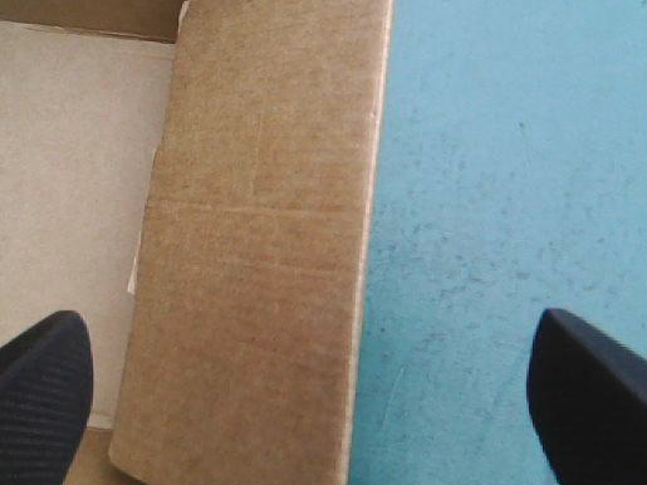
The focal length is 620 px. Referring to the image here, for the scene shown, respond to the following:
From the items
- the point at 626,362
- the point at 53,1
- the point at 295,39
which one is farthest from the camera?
the point at 53,1

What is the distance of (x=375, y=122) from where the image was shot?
174 millimetres

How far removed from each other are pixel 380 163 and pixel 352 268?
0.431 feet

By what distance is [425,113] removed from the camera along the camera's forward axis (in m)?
0.30

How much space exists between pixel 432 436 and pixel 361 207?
0.15m

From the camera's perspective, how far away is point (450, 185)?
29.4 centimetres

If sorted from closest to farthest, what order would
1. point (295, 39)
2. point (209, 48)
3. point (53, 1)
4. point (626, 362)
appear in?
point (626, 362) → point (295, 39) → point (209, 48) → point (53, 1)

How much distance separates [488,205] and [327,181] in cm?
13.5

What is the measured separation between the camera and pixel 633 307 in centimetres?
28.9

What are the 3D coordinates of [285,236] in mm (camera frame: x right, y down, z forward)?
(-11, -2, 188)

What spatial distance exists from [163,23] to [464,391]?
0.702ft

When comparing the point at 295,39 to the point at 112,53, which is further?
the point at 112,53

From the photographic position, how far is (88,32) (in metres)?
0.29

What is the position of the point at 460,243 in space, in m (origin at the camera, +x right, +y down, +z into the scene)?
(0.063, 0.000, 0.290)

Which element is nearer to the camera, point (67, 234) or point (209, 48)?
point (209, 48)

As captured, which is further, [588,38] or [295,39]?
[588,38]

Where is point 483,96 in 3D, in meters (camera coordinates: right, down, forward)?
(0.077, -0.071, 0.299)

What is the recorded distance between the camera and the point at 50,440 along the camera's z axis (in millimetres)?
107

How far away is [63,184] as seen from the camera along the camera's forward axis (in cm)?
28.8

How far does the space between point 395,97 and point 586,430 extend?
0.713 ft

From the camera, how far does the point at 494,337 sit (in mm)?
286

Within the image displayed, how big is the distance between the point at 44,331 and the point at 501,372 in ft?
0.73

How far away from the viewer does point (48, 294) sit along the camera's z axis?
282 mm
